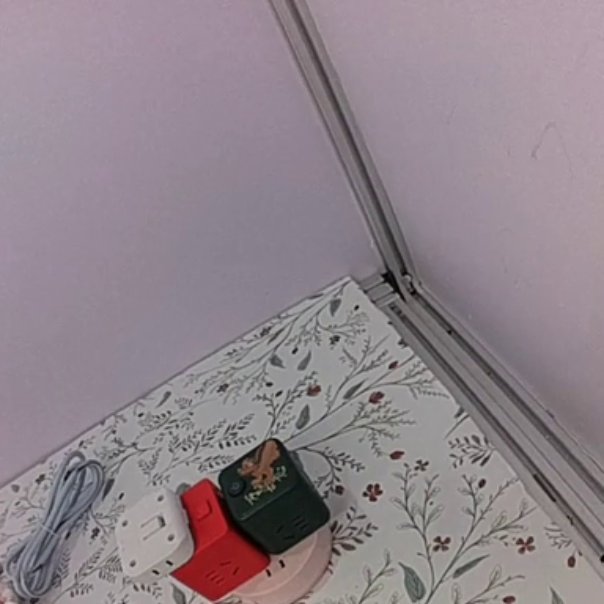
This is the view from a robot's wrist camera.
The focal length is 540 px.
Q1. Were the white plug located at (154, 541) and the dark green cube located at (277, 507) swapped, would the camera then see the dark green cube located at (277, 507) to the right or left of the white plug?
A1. Left

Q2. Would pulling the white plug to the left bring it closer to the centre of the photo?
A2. No

